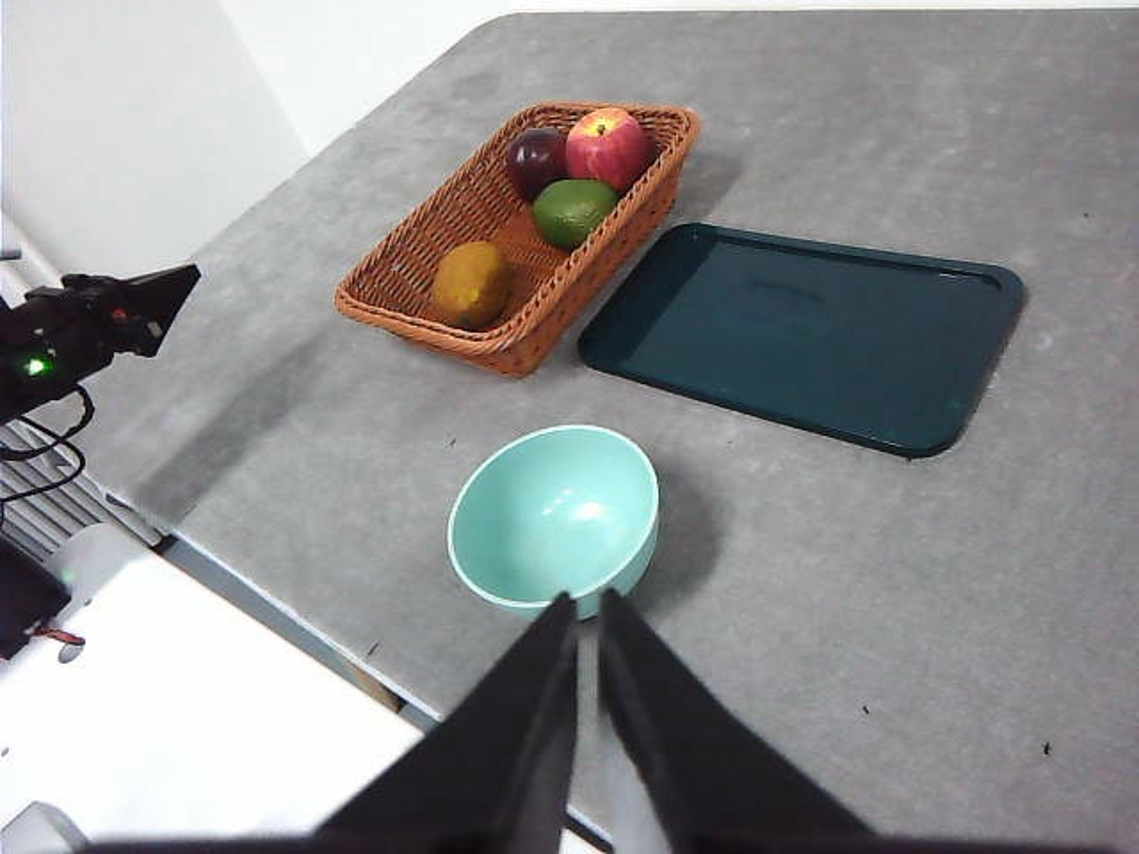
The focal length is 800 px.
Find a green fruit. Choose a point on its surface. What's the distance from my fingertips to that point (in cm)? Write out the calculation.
Where the fingertips would meet: pixel (590, 617), depth: about 12.3 cm
Green fruit: pixel (572, 209), depth: about 62.2 cm
Ahead = object depth - fingertip depth = 62.2 - 12.3 = 49.9 cm
Right of the fingertips: about -1.0 cm
Down from the fingertips: about -19.7 cm
Total distance = sqrt(ahead^2 + right^2 + down^2) = sqrt(49.9^2 + (-1.0)^2 + (-19.7)^2) = 53.7 cm
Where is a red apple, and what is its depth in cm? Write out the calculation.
Position in the image: (607, 143)
Edges: (568, 134), (650, 159)
Apparent size = sqrt((650 - 568)^2 + (159 - 134)^2) = 86 px
Actual size: about 7.0 cm
Depth = focal length * actual size / apparent size = 800 * 7.0 / 86 = 65.1 cm
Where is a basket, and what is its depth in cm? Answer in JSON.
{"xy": [476, 205], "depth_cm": 70.3}
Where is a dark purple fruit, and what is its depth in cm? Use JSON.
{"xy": [536, 155], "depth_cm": 67.5}
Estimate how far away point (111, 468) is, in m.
0.658
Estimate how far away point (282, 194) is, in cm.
90.8
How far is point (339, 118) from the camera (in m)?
1.483
